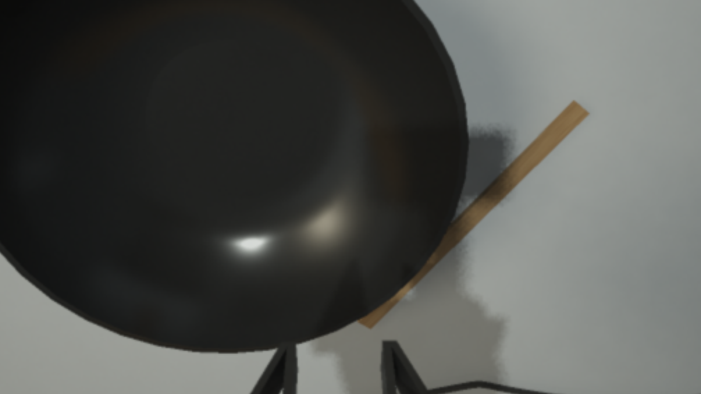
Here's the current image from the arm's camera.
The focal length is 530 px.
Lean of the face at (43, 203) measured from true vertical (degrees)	35 deg
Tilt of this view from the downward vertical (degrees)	33 deg
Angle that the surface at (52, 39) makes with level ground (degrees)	49 deg
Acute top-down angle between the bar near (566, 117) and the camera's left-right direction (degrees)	52 deg
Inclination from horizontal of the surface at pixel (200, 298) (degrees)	55 deg
